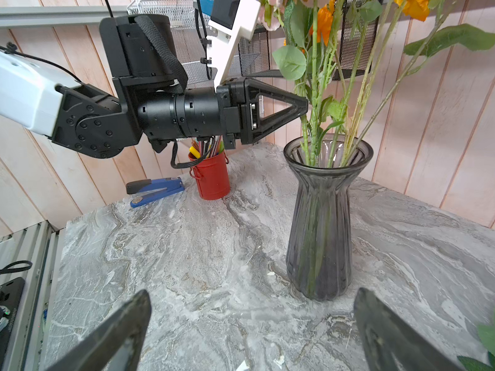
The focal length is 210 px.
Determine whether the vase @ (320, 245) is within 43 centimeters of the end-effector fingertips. Yes
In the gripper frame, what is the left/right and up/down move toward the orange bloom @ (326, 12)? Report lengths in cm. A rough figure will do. right by 8, then up by 14
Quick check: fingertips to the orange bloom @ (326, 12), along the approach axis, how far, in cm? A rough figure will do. 22
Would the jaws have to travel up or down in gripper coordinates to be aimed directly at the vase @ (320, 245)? down
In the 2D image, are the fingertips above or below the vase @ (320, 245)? Below
